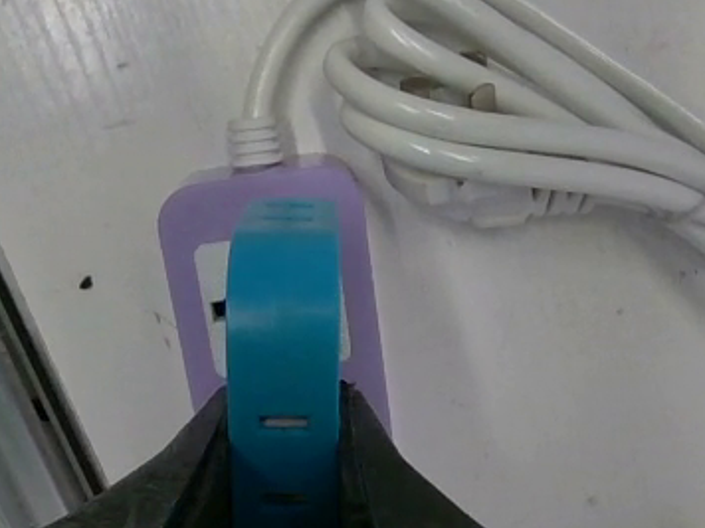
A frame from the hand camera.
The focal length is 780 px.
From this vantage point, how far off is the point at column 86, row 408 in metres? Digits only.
0.220
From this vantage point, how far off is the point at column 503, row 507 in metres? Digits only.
0.236
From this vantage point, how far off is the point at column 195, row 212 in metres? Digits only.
0.180
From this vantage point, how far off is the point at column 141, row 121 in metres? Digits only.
0.204
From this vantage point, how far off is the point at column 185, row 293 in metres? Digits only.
0.184
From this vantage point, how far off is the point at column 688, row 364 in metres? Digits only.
0.230
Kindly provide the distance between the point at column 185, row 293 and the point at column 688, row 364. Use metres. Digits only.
0.147
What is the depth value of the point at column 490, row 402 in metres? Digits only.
0.228
